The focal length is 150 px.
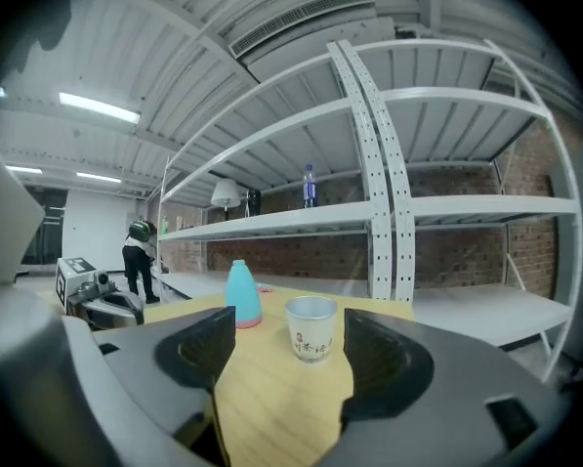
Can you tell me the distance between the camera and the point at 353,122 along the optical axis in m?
0.504

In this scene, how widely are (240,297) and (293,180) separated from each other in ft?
3.428

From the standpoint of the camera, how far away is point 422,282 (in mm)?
721

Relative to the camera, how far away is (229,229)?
0.638 meters

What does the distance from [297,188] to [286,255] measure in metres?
0.564

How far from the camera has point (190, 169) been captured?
1425 mm

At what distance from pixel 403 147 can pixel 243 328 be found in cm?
101.7

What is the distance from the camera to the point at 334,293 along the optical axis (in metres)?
0.716

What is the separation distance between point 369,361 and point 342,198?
106.2 centimetres

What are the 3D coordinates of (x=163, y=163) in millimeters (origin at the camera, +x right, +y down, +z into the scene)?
(-2881, -1592, 2524)

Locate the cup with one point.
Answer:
(311, 328)

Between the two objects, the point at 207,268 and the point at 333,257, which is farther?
the point at 207,268

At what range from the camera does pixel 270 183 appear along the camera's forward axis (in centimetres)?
116.7

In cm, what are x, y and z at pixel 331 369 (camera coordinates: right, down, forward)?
(5.9, 19.7, 16.5)

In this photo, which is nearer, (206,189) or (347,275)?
(347,275)

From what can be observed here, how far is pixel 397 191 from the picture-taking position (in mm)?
341

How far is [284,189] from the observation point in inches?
47.81

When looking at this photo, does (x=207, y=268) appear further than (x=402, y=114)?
Yes
